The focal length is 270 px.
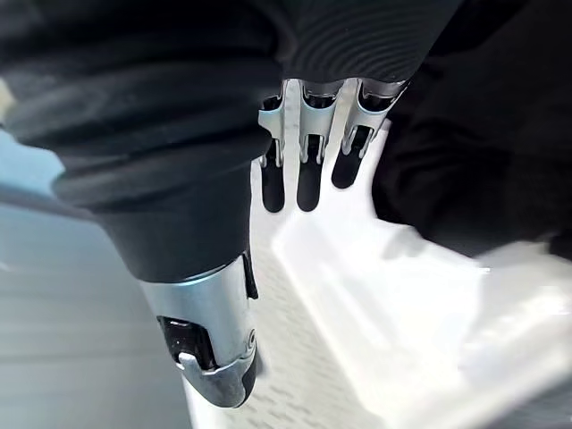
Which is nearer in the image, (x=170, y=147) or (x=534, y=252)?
(x=170, y=147)

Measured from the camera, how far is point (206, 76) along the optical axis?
43mm

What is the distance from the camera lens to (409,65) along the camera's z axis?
0.233 ft

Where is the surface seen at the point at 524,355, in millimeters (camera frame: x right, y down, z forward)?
(137, 74, 148)

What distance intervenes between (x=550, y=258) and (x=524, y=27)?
0.11m

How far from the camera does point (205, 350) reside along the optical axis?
0.07 meters

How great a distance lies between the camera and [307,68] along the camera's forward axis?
6.5cm

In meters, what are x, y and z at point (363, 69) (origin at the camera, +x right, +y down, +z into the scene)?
(0.021, -0.039, 0.069)

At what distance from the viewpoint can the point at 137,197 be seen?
4.8 cm

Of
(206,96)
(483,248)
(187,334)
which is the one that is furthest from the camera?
(483,248)

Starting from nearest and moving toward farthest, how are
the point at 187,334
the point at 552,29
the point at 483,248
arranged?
the point at 187,334 → the point at 552,29 → the point at 483,248

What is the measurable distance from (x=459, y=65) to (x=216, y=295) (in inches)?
6.00

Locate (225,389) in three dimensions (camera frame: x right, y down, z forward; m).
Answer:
(-0.016, 0.049, 0.079)

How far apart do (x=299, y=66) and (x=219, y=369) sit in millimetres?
82

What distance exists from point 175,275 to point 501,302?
181 mm

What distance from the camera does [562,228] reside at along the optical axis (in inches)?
4.48

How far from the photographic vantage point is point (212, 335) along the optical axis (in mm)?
70

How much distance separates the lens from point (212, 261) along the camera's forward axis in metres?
0.06

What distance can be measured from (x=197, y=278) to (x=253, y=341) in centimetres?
3.3

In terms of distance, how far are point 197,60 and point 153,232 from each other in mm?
32

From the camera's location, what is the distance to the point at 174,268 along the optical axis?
2.33 inches

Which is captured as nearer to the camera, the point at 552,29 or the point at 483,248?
the point at 552,29

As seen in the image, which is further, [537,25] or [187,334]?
[537,25]
